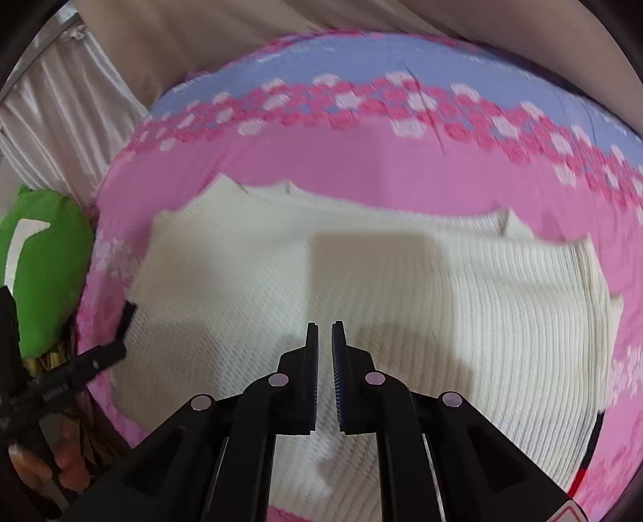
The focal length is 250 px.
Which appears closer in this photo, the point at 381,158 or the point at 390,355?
the point at 390,355

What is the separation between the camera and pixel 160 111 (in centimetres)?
39.6

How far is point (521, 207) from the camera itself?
0.161 meters

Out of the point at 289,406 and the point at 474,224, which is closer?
the point at 289,406

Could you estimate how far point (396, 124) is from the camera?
0.702 feet

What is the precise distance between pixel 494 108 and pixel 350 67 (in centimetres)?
20.3

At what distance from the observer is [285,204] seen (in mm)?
208

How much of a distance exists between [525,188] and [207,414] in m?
0.272

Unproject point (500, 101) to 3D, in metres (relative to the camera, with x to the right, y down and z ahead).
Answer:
(0.221, -0.211, 0.194)

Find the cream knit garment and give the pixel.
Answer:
(362, 289)

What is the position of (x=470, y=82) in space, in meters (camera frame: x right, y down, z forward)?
(0.194, -0.246, 0.212)

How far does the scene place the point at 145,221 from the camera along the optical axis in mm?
272

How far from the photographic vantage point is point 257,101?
0.284 metres

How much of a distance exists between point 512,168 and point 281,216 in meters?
0.224

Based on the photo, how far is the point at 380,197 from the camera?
0.639 ft

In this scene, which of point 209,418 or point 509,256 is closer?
point 209,418

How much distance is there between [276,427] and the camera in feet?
0.216

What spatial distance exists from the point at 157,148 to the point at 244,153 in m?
0.235
